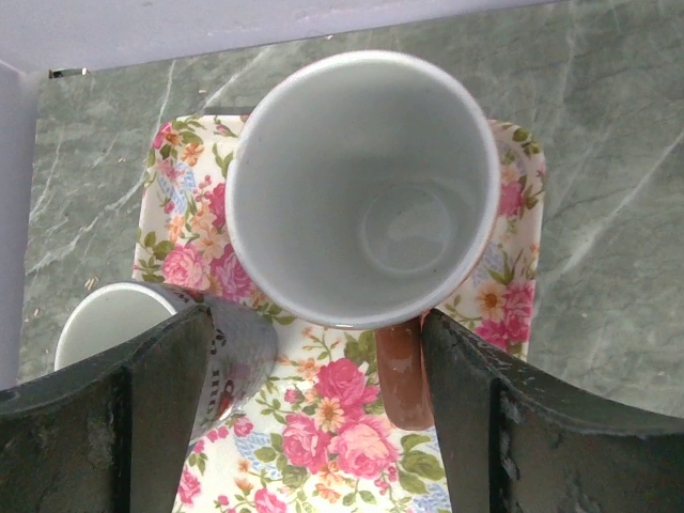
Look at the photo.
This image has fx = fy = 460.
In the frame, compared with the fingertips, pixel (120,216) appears higher.
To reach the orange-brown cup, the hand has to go right.
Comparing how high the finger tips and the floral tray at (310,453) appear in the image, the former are higher.
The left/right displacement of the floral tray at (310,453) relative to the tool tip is 0.2 inches to the left.
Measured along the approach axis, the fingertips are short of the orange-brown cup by 2.4 inches.
